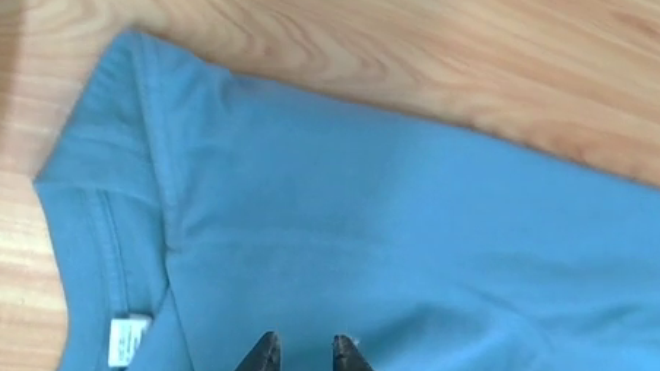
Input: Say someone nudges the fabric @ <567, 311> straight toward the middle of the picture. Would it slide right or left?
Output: left
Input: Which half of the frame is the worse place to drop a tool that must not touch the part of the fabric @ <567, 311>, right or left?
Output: right
